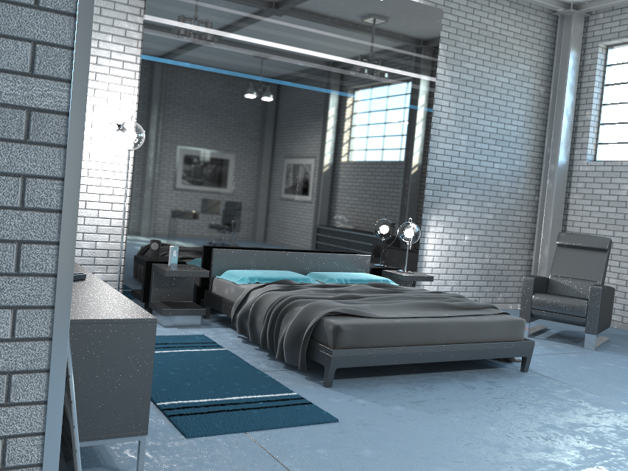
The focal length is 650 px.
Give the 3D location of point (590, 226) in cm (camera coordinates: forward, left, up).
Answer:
(835, -349, 11)

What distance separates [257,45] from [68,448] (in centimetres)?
516

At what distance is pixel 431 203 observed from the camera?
7.85m

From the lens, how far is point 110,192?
590 cm

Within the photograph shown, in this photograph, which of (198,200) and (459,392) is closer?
(459,392)

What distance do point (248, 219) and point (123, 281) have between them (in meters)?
1.36

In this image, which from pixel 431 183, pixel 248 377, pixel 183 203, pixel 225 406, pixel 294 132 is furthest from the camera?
pixel 431 183

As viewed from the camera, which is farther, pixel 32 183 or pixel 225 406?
pixel 225 406

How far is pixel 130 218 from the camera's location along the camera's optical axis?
231 inches

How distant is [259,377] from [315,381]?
1.28 ft

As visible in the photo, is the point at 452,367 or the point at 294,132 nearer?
the point at 452,367

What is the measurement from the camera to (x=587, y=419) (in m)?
4.18

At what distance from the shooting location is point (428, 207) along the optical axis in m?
7.83

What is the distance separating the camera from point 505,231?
28.0 ft

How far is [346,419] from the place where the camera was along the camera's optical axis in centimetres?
373

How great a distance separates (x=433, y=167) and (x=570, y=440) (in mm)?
4493

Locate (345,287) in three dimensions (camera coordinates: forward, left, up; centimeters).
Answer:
(566, -27, -45)

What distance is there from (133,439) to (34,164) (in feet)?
5.40

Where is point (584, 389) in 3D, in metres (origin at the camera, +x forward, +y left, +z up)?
(4.92, -2.00, -1.14)

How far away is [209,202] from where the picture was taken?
6.24 metres

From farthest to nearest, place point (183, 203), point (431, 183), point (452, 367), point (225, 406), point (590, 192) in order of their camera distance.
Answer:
point (590, 192)
point (431, 183)
point (183, 203)
point (452, 367)
point (225, 406)

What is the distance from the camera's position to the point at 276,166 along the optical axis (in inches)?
259

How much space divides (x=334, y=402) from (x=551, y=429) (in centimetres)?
129
